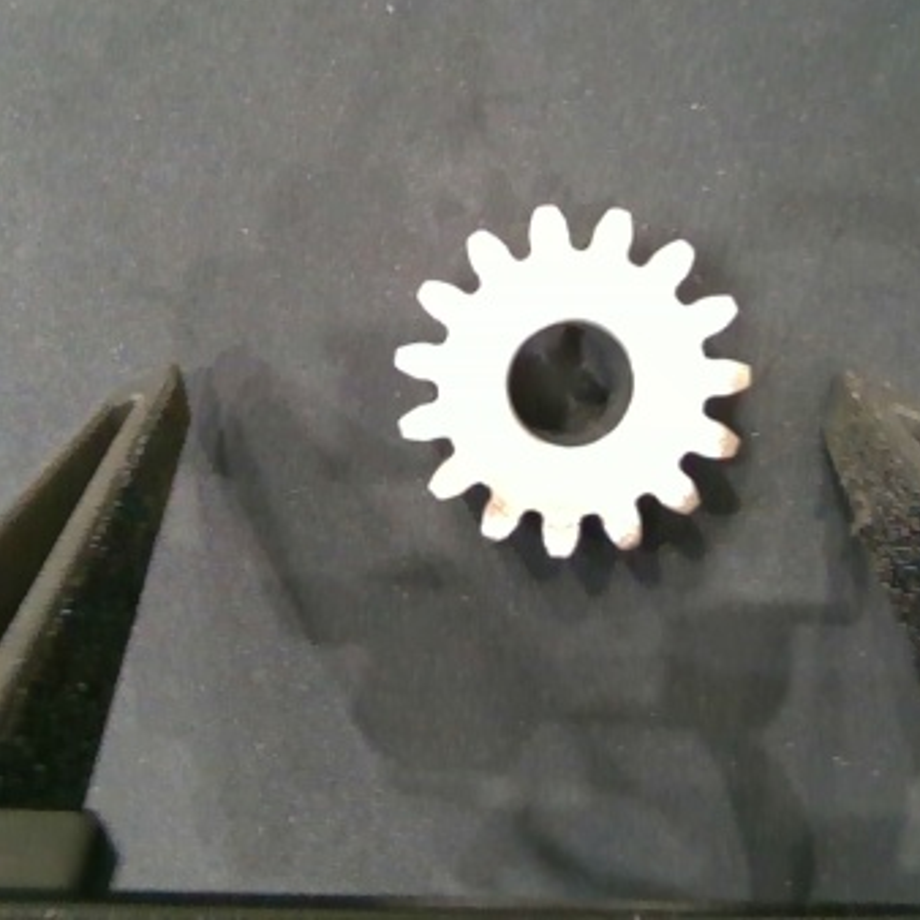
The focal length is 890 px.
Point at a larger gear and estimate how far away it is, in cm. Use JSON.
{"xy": [570, 284], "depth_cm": 11.0}
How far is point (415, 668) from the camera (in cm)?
13.6
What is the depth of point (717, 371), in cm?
10.9
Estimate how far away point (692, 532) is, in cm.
13.1
